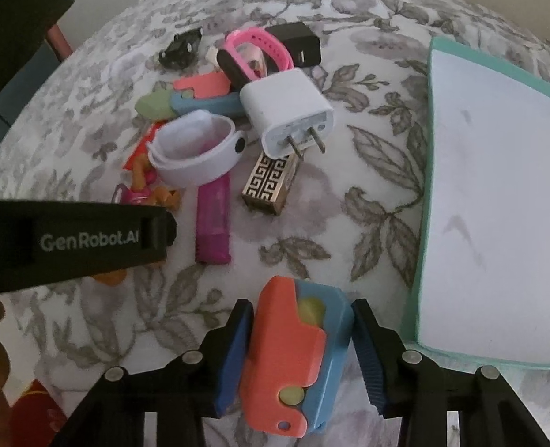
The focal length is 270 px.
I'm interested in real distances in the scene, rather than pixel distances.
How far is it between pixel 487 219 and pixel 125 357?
0.232 metres

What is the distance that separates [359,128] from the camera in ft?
0.547

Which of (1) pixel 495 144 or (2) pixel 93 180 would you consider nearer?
(1) pixel 495 144

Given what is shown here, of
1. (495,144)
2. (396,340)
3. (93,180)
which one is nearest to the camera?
(396,340)

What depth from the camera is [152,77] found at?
0.253 meters

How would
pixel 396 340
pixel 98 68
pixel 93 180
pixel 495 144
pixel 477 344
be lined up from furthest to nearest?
pixel 98 68 → pixel 93 180 → pixel 495 144 → pixel 477 344 → pixel 396 340

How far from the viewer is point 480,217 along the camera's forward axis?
124mm

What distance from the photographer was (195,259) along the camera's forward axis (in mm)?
144

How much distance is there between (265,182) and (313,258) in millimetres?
48

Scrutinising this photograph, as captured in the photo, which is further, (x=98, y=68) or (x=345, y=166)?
(x=98, y=68)

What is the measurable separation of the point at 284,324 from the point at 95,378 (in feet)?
0.477

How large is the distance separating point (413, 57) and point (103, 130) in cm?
31.2

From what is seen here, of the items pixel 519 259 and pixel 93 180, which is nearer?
pixel 519 259

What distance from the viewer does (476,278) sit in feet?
0.369

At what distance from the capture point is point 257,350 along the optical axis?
0.316ft

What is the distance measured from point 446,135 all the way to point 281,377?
0.173m

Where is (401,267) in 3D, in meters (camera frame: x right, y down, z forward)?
(0.065, 0.022, 0.127)

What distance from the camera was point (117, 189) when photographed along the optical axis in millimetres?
145

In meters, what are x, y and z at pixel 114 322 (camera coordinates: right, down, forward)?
(-0.105, 0.061, 0.145)

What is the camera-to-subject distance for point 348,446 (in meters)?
0.095

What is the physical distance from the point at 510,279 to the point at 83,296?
277mm

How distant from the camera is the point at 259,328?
101mm

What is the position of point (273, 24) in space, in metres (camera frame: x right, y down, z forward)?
(-0.007, -0.229, 0.253)
